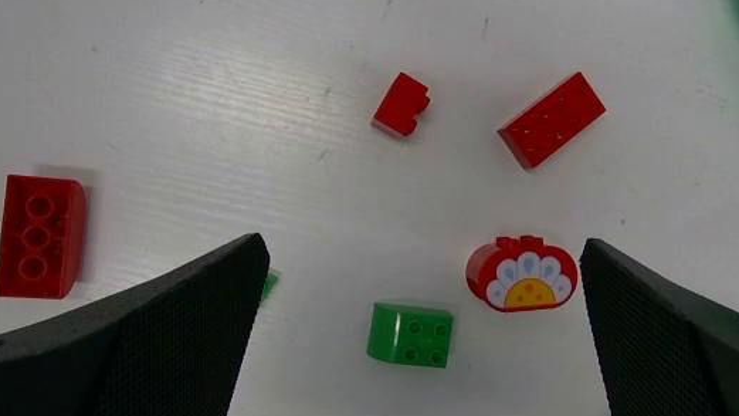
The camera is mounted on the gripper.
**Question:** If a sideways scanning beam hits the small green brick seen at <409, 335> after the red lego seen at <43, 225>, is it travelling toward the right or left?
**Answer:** Right

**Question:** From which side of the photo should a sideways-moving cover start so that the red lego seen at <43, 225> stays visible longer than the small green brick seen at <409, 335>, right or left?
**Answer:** Right

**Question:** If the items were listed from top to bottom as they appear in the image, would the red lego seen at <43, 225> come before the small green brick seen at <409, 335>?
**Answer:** Yes

